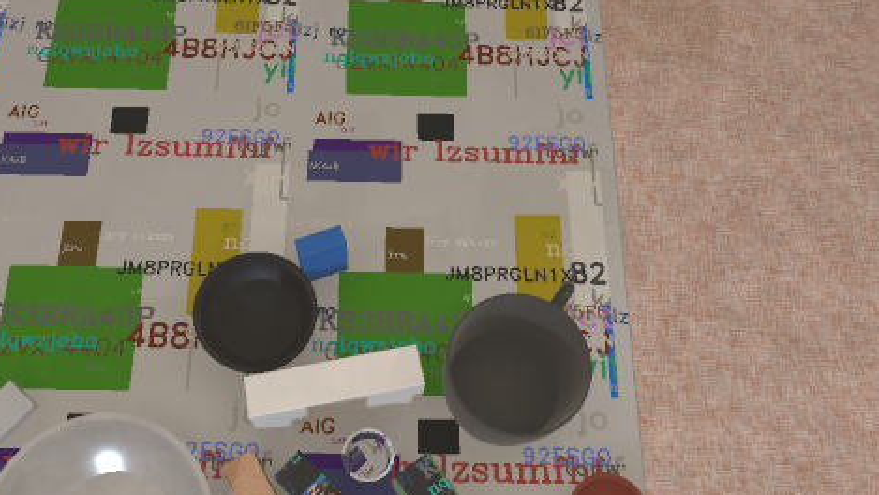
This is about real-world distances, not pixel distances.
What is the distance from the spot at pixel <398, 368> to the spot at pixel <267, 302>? 130 millimetres
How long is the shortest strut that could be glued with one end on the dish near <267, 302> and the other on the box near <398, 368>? 9 millimetres
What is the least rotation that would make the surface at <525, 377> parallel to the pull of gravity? 90°
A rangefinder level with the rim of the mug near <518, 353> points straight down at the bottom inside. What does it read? 76 millimetres
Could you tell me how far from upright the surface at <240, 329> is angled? 90°
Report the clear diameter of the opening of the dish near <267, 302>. 87 millimetres
